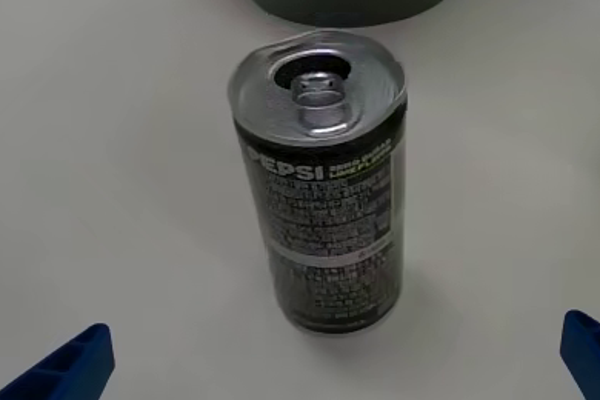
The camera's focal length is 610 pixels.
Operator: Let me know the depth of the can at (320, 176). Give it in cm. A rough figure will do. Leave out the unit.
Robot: 16
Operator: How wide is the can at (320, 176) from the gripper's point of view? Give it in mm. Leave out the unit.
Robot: 47
